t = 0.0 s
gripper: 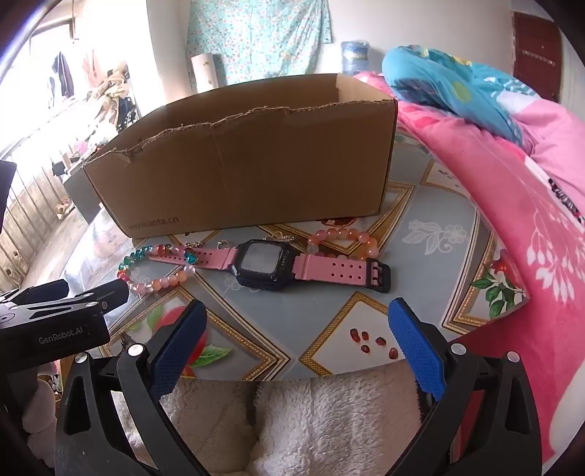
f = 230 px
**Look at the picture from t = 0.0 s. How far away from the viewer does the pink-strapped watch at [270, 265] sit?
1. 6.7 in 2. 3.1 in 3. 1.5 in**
1

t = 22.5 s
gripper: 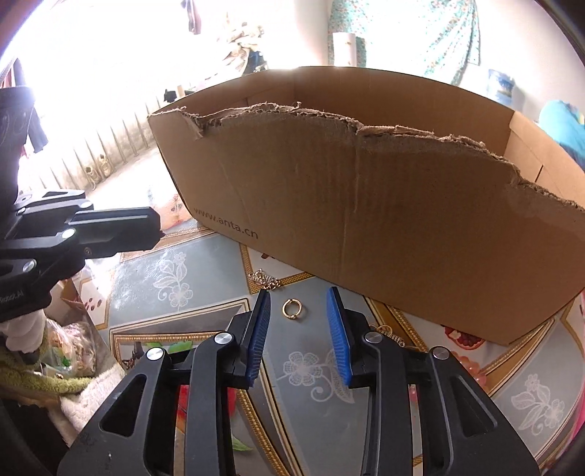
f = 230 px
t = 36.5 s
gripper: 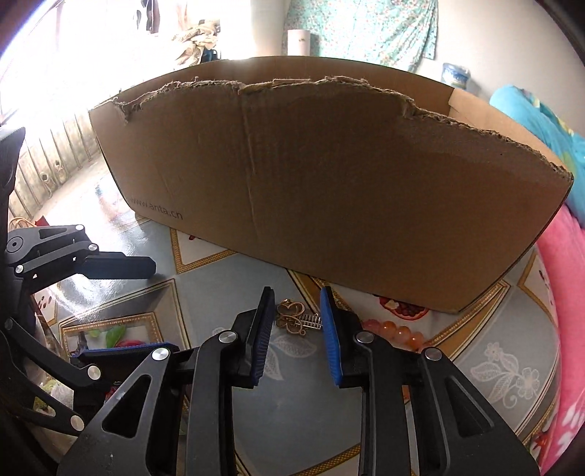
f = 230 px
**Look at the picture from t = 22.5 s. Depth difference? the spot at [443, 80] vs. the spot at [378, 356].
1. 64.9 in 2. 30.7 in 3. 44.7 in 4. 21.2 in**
3

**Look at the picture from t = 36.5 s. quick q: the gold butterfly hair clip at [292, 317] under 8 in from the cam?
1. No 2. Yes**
2

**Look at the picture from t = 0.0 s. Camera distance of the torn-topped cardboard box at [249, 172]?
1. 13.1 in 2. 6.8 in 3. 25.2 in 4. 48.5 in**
2

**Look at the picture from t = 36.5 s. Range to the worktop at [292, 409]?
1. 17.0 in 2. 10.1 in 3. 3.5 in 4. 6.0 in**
3

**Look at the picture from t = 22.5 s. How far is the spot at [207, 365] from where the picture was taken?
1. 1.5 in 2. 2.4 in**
2

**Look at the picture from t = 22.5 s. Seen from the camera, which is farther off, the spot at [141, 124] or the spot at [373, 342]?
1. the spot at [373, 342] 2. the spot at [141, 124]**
2

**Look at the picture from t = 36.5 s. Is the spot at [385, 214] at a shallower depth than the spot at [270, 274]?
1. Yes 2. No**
1

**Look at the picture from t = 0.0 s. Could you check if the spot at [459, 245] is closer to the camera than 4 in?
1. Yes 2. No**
2

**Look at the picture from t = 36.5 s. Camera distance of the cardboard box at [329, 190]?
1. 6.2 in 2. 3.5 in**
2

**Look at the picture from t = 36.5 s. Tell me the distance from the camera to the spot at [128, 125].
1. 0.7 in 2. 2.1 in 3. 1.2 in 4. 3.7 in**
4

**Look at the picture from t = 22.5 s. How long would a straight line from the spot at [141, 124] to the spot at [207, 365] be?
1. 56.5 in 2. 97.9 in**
2

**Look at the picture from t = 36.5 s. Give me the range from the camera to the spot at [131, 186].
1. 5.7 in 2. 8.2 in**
1

